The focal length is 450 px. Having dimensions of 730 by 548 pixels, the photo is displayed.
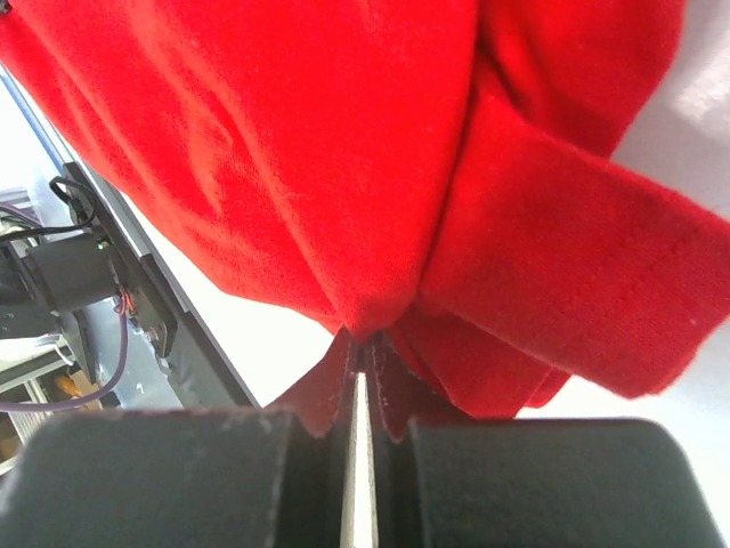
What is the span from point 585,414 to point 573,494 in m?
0.114

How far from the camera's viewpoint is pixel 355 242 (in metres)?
0.099

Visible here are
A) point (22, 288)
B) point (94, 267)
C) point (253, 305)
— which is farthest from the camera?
point (94, 267)

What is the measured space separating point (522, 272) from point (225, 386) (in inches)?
12.06

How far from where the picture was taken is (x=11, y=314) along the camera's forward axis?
340mm

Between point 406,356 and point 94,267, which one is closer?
point 406,356

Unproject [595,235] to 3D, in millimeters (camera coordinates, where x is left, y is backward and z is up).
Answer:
(-40, -77, 8)

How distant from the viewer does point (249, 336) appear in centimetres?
27.6

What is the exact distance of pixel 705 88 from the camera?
84mm

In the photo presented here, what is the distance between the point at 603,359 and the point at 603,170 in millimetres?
33

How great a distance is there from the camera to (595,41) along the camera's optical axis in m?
0.075

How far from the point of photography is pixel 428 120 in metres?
0.088

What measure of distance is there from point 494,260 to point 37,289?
1.288 ft

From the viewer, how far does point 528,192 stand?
0.270 ft

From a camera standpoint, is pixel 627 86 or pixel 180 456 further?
pixel 627 86

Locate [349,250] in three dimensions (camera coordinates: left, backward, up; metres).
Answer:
(0.004, -0.101, 0.007)

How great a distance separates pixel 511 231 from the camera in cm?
8.5

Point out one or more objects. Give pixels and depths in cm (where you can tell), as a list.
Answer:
- red t-shirt (286, 150)
- table (694, 397): 10.5 cm
